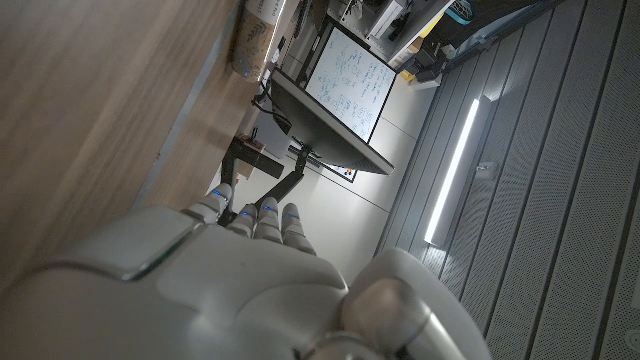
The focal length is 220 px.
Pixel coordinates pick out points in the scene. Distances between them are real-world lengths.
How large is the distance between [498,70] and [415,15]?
0.87m

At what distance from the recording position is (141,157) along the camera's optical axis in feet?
0.55

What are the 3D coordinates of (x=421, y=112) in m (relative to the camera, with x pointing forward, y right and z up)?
(2.588, 1.236, 0.787)

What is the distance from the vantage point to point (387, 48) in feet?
7.66

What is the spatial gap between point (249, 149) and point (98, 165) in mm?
395

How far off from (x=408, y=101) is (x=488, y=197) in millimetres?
1397

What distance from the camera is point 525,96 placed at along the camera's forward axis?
161.7 cm

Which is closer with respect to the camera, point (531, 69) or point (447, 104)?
point (531, 69)

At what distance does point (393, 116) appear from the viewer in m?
2.50

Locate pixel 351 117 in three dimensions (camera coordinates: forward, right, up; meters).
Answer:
(2.183, 0.353, 0.619)

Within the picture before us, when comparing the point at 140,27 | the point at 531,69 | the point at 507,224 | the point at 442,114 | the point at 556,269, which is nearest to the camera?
the point at 140,27

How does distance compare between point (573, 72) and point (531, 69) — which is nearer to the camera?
point (573, 72)

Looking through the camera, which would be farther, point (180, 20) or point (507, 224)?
point (507, 224)

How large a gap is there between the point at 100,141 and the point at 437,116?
281.3cm

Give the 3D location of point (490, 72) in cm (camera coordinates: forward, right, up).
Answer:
(201.8, 159.2, 95.0)

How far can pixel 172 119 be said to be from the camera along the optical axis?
0.615 feet

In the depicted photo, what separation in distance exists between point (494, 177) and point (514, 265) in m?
0.59

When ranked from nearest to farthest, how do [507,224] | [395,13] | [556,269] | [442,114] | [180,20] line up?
[180,20], [556,269], [507,224], [395,13], [442,114]

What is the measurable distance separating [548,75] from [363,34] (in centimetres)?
152.2

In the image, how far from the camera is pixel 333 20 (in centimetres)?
214.8

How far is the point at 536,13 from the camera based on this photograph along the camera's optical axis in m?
1.78

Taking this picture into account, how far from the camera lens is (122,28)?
0.347 feet

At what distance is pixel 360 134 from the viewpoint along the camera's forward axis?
220.9cm
